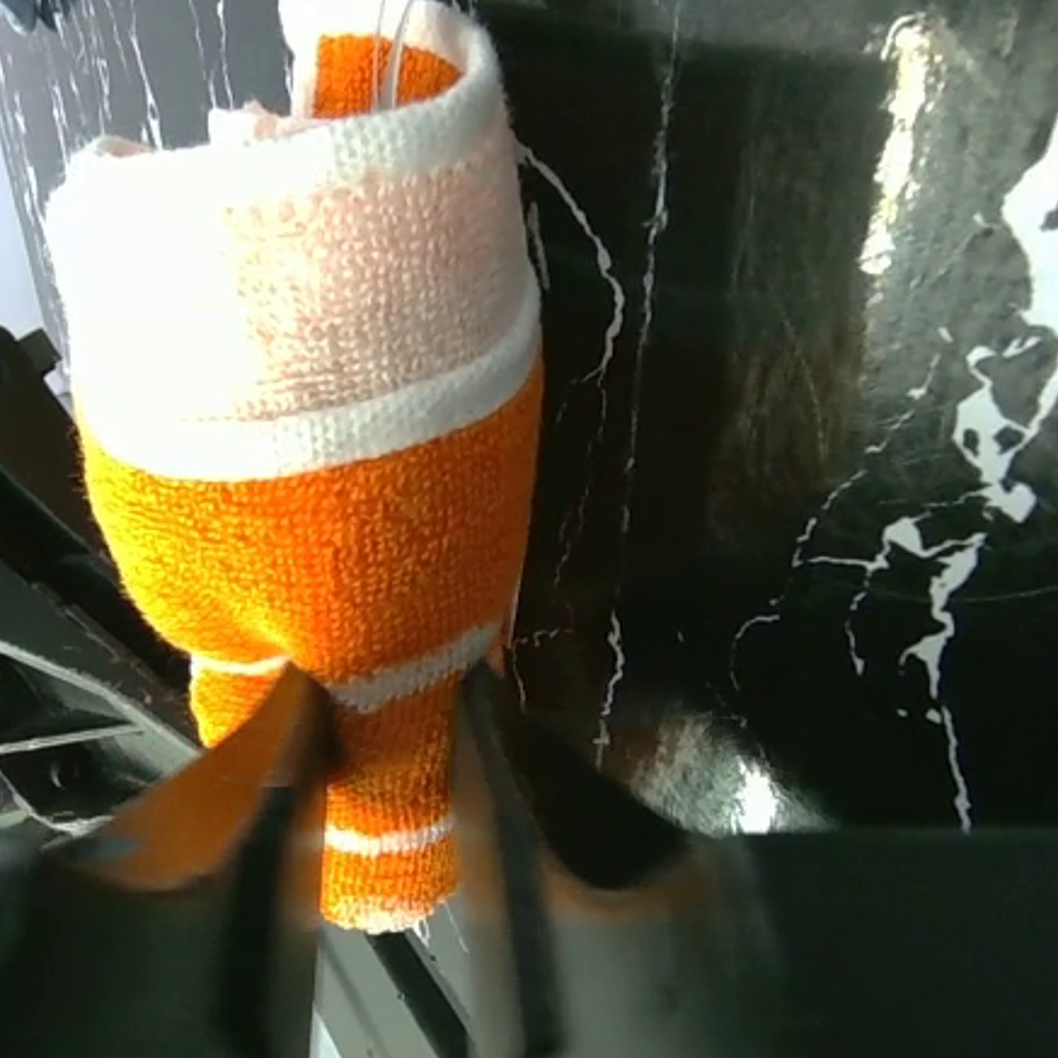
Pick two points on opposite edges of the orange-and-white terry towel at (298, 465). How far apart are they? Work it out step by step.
Actual size ≈ 5.5 cm
Opposite edges: (90, 499), (537, 427)
Size in the image = √((537 - 90)² + (499 - 427)²) = 453 px
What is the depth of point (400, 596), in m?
0.113
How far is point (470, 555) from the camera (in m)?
0.112
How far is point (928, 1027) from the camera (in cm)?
3.0
